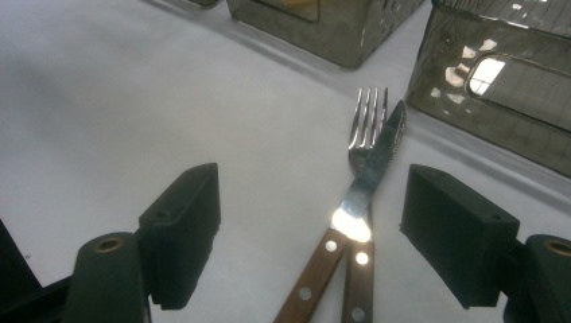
### Estimate, in the real 3D scene, the distance from the fork near (366, 121) to the knife near (373, 172). (Unit: centimeters)
Around 4.7 cm.

### Estimate, in the real 3D scene, the distance from pixel (93, 81) to pixel (375, 30). (Unit: centimeters)
Around 24.9 cm.

### Estimate, in the real 3D scene, the distance from pixel (150, 128) to pixel (294, 292). (Unit: centimeters)
Around 16.4 cm.

### Estimate, in the real 3D scene, the distance from pixel (544, 85) to pixel (139, 213). (Unit: centimeters)
Around 29.5 cm.

### Which sits further from the lens, pixel (544, 85) or the knife near (373, 172)?
Pixel (544, 85).

### camera to the fork near (366, 121) distance pls
(Unit: centimeters)
Around 21.0 cm.

